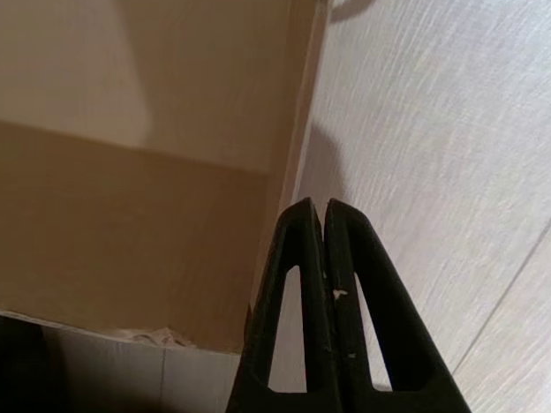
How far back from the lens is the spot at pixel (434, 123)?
275 millimetres.
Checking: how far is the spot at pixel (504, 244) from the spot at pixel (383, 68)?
122 millimetres.
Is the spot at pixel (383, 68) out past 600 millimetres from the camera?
No.
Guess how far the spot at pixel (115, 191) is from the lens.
270 millimetres.
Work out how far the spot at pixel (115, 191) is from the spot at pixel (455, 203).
173 millimetres.
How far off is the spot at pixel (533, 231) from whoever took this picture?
303 millimetres.
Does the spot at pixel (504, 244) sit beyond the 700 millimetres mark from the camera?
No.
